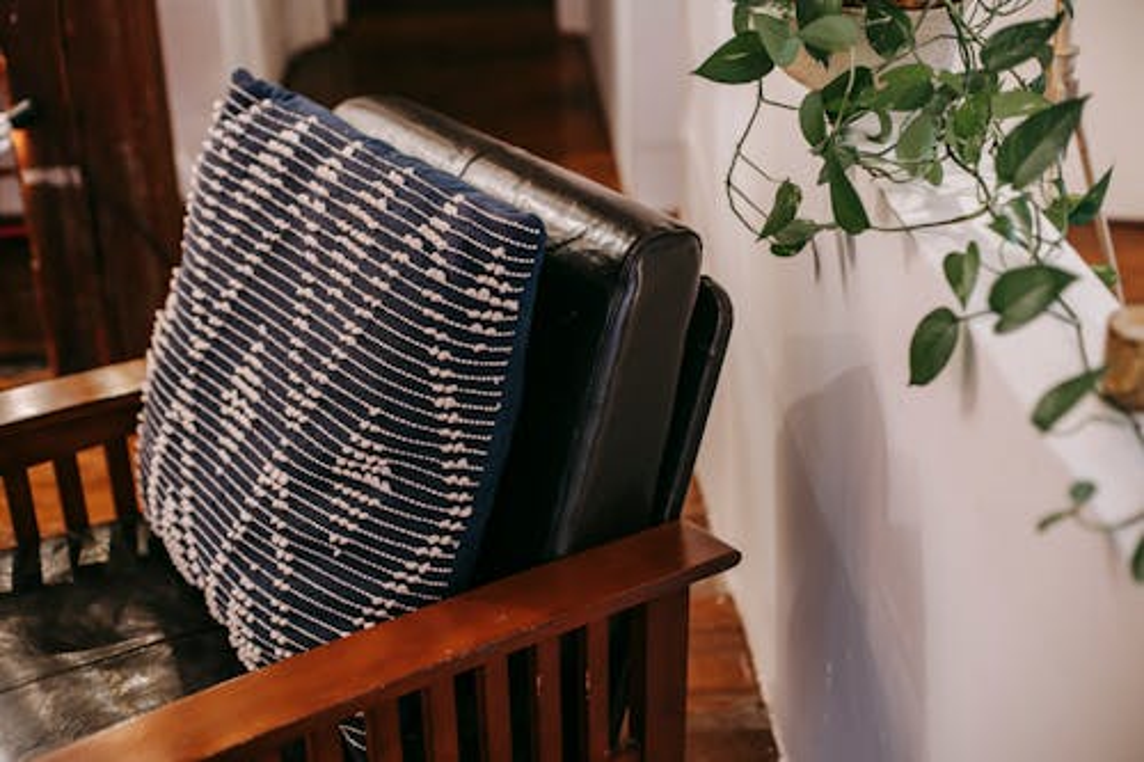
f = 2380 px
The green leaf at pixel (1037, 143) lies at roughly 1.76 m from the camera.
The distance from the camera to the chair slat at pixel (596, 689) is 2.18 m.
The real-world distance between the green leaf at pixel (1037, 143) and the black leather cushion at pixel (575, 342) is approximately 0.52 m.
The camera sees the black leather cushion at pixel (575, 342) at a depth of 2.13 m.
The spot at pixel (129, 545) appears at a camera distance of 2.48 m.
